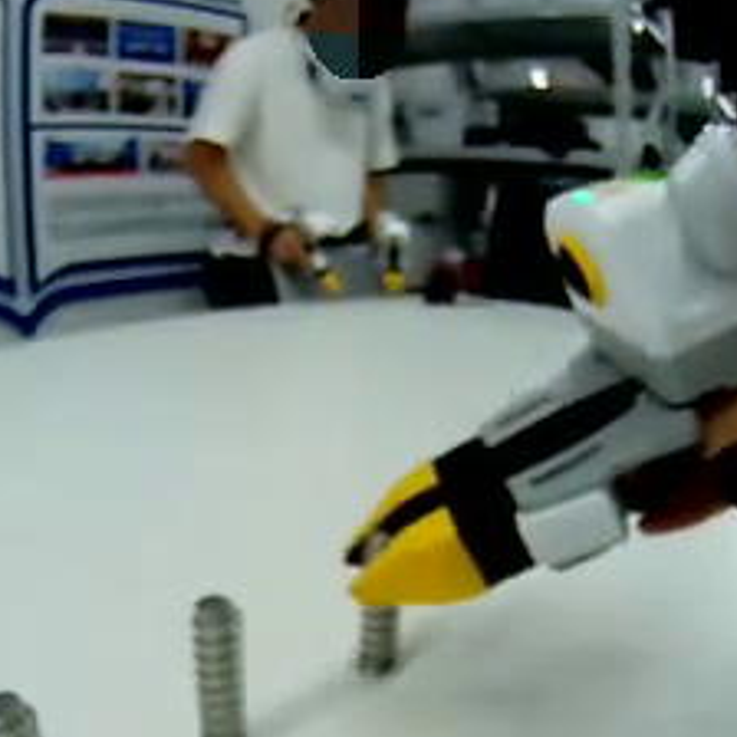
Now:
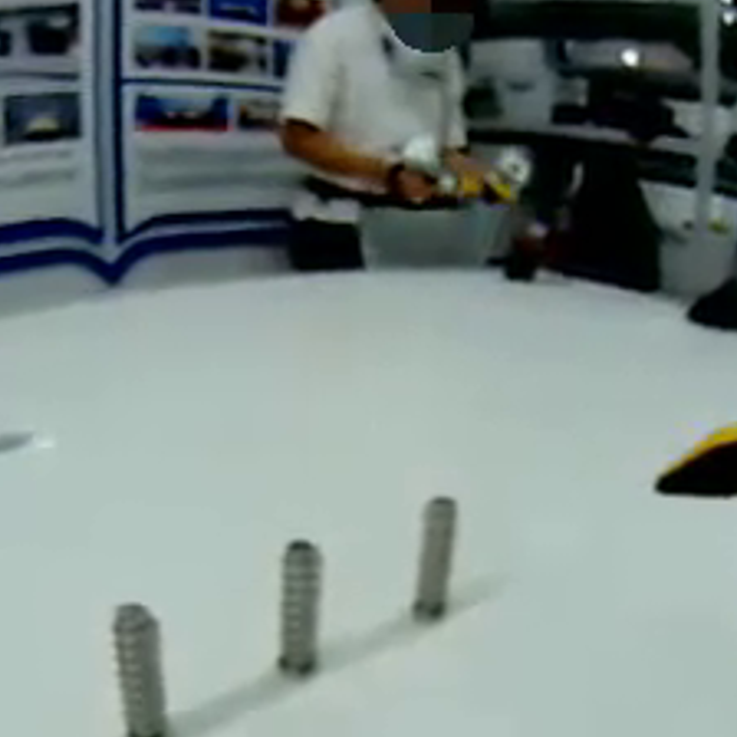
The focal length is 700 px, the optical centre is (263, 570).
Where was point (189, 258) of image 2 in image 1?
[104, 305]
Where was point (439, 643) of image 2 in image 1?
[386, 702]
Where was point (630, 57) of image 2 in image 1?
[538, 76]
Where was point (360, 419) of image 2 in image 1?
[282, 452]
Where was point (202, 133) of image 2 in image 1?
[112, 177]
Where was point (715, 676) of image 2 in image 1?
[715, 705]
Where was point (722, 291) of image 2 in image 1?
hidden
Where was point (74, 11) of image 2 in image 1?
out of view
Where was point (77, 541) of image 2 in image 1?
out of view
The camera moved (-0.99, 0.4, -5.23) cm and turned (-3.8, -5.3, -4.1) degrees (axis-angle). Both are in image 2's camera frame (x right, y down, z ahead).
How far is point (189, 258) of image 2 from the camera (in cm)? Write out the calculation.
Same point in image 1: (104, 305)
Lens distortion: too large to triangulate
Estimated depth ≈ 237.1 cm
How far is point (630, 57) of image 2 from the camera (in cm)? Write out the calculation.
Same point in image 1: (538, 76)
Lens distortion: too large to triangulate
Estimated depth ≈ 266.7 cm
